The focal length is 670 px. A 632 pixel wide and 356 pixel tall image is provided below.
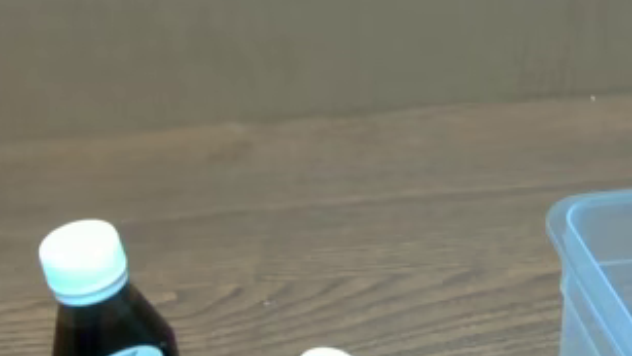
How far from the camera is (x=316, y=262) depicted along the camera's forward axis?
417mm

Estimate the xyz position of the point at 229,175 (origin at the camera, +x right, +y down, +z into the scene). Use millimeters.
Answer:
(-68, -1, 529)

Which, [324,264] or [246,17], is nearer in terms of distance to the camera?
[324,264]

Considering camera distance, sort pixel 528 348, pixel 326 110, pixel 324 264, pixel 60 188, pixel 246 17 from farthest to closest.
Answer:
1. pixel 326 110
2. pixel 246 17
3. pixel 60 188
4. pixel 324 264
5. pixel 528 348

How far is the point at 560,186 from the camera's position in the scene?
476 millimetres

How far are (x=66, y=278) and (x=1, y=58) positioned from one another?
0.408 metres

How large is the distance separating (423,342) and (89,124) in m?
0.402

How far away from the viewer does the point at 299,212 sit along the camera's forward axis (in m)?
0.469

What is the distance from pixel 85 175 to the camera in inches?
21.65

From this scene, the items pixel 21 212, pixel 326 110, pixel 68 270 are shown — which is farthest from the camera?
pixel 326 110

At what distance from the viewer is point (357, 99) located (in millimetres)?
612

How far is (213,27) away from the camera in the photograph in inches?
22.72

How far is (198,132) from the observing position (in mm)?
608

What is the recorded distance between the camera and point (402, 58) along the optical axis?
1.951 ft

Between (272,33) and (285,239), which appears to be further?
(272,33)

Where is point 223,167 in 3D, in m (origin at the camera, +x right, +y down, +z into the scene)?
(-0.075, -0.008, 0.541)

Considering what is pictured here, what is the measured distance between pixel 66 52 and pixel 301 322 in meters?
0.354

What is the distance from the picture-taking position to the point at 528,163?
0.507m

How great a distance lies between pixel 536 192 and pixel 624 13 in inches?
8.56

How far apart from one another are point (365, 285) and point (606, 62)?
0.352m

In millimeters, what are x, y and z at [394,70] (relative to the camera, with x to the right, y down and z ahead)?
(69, -94, 600)

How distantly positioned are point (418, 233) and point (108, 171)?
270 millimetres

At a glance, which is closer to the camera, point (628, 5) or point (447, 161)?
point (447, 161)
